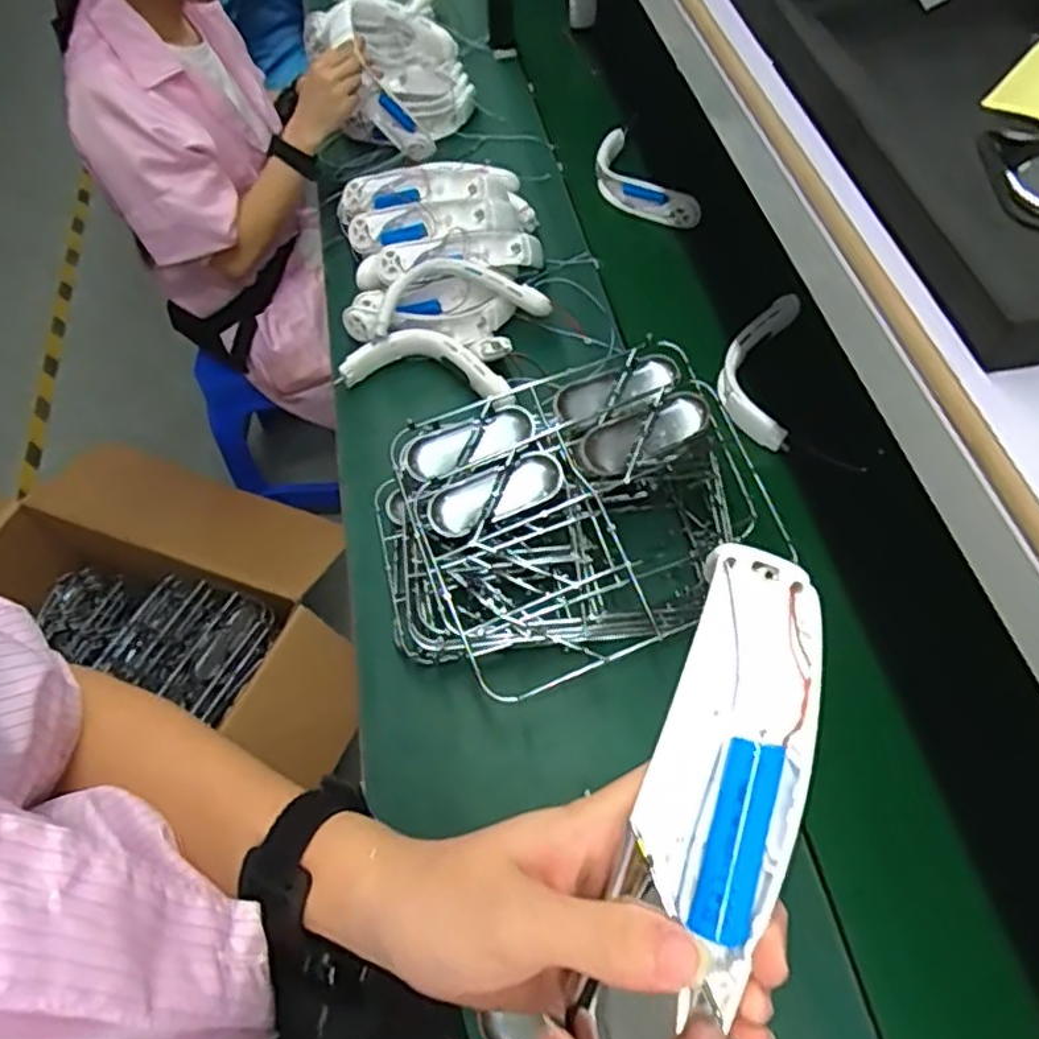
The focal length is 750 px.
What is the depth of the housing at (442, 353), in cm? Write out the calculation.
Opposite edges: (338, 370), (511, 386)
Actual size ≈ 21.7 cm
Apparent size = √((511 - 338)² + (386 - 370)²) = 174 px
Distance = focal length · actual size / apparent size = 750 · 21.7 / 174 = 93.5 cm
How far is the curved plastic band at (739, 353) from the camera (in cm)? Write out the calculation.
Opposite edges: (786, 294), (770, 452)
Actual size ≈ 19.5 cm
Apparent size = √((786 - 770)² + (452 - 294)²) = 159 px
Distance = focal length · actual size / apparent size = 750 · 19.5 / 159 = 92.0 cm
